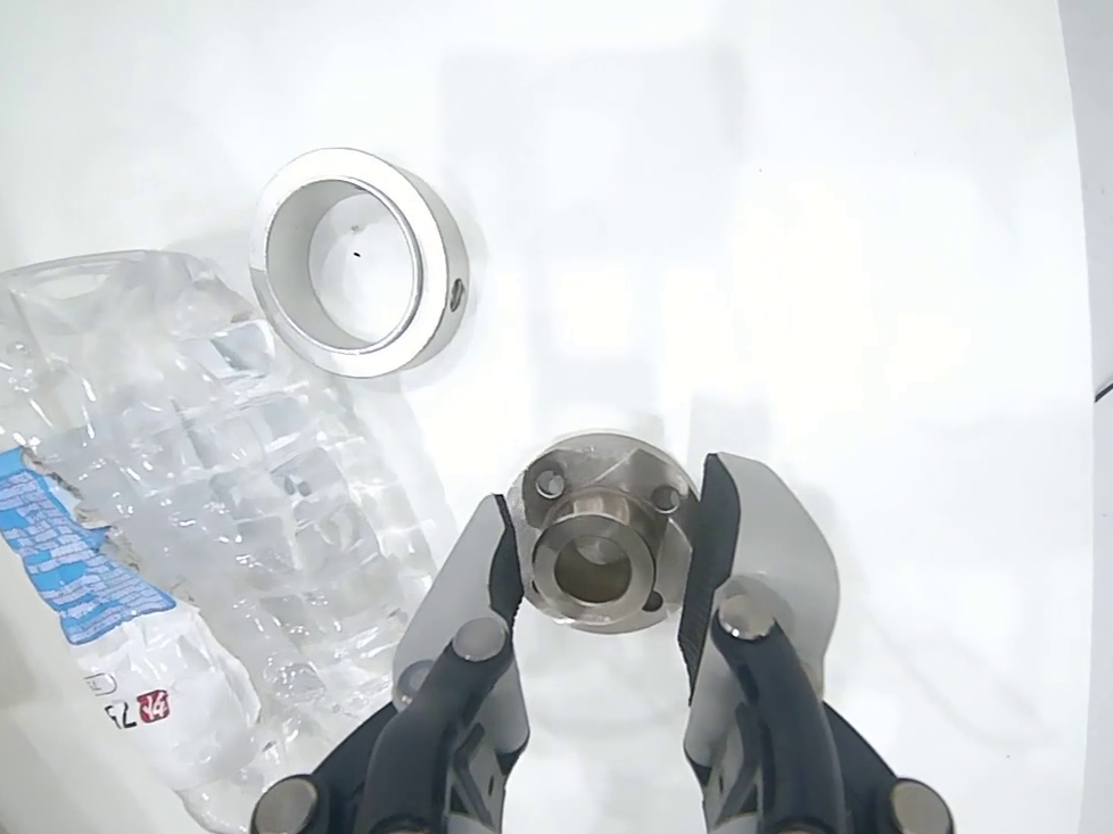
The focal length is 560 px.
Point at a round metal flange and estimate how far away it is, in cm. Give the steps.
Location: (321, 179)
Opposite edges: (251, 240), (467, 289)
Size in the image = √((467 - 251)² + (289 - 240)²) = 221 px
Actual size ≈ 5.1 cm
Depth = focal length × actual size / size in the image = 560 × 5.1 / 221 = 12.9 cm
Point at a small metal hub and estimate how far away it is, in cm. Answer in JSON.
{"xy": [600, 509], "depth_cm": 11.5}
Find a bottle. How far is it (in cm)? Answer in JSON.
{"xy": [225, 550], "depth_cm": 12.2}
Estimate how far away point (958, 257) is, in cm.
12.2
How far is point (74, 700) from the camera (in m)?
0.201
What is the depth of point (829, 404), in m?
0.136
